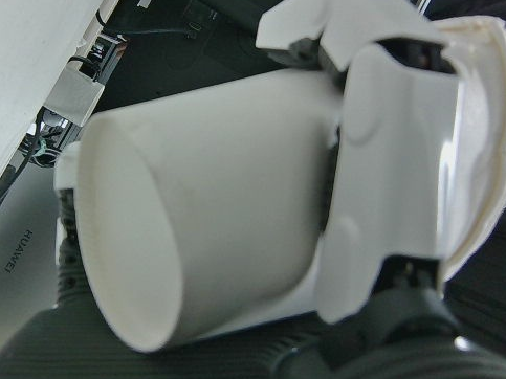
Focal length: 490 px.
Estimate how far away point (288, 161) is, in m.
0.105
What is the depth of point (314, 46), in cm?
11.2
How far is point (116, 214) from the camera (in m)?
0.111
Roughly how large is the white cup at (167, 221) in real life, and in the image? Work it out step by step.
Real size ≈ 6.1 cm
Edges: (80, 243), (321, 185)
Size in the image = √((321 − 80)² + (243 − 185)²) = 248 px
